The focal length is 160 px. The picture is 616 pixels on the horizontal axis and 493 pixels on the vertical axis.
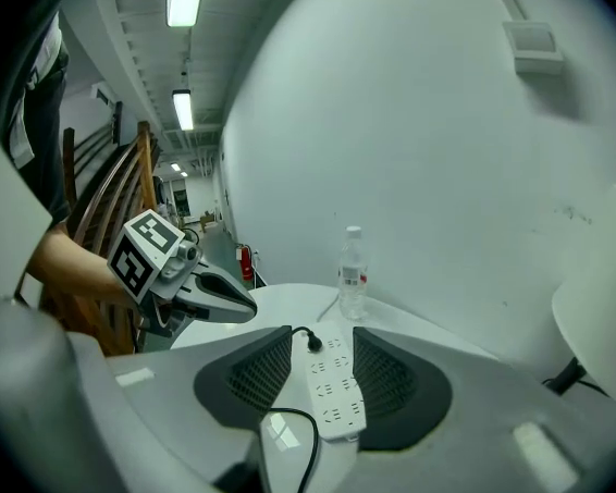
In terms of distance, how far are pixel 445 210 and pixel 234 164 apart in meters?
2.278

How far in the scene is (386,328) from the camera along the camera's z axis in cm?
33.8

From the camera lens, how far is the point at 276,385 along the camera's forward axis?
0.256 ft

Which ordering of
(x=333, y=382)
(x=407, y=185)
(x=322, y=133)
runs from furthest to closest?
(x=322, y=133), (x=407, y=185), (x=333, y=382)

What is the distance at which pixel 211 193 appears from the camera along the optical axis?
14.383 ft

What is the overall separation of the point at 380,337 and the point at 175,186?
5.635 meters

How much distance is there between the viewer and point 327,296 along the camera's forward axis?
1.571ft

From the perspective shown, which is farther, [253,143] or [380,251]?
[253,143]

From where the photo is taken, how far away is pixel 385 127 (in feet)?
1.025

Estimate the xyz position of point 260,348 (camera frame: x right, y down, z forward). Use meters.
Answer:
(-0.023, 0.048, 0.069)

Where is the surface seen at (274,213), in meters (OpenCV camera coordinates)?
(-0.213, -0.208, 1.033)

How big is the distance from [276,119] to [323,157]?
472 millimetres

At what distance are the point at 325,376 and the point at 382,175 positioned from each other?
17.40 inches

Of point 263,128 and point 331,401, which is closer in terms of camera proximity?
point 331,401

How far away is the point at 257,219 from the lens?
1423mm

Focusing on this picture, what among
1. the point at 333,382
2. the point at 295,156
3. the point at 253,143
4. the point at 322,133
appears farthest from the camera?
the point at 253,143

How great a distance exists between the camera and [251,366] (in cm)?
6.2

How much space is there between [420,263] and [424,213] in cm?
11.7

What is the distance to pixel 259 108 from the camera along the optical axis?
90.6 centimetres

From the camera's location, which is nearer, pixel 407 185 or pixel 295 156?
pixel 407 185

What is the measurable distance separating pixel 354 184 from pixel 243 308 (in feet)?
1.369

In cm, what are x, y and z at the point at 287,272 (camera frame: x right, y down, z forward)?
(-13.3, 17.1, 106.8)

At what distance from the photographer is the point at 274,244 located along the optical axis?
1.161m
